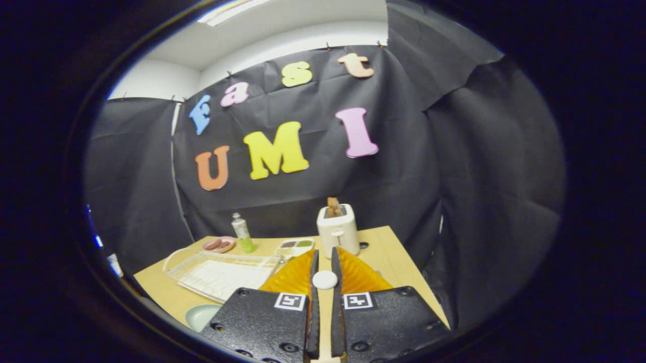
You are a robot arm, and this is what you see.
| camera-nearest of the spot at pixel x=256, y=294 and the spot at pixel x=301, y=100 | the spot at pixel x=256, y=294 |
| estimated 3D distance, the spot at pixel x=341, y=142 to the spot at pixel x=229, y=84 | 102.9 cm |
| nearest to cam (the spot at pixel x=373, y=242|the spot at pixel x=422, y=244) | the spot at pixel x=373, y=242 |
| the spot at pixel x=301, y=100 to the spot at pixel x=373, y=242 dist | 91.4 cm |
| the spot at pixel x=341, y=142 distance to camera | 80.3 cm |
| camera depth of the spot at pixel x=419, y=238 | 79.8 cm |
